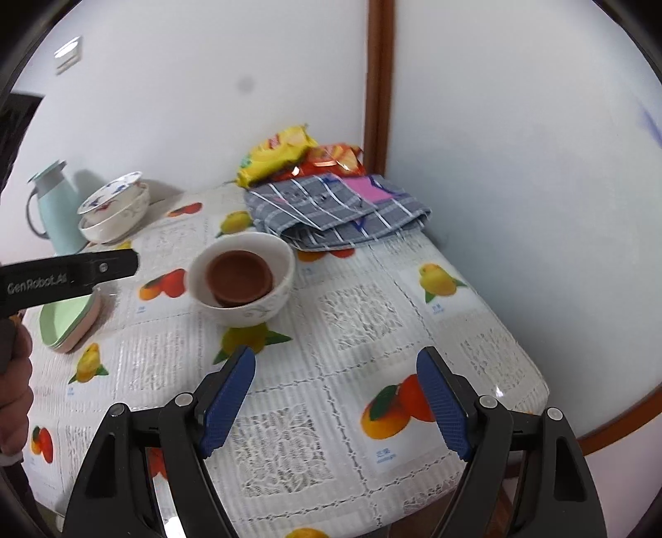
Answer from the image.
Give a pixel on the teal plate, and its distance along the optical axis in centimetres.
I don't see a teal plate.

How far from the camera would you say the folded checked cloth is?
39 cm

Let me know the depth of pixel <319, 325>.
28 cm

Is it pixel <230, 452> or pixel <227, 75> that's closer to the camera?
Pixel <230, 452>

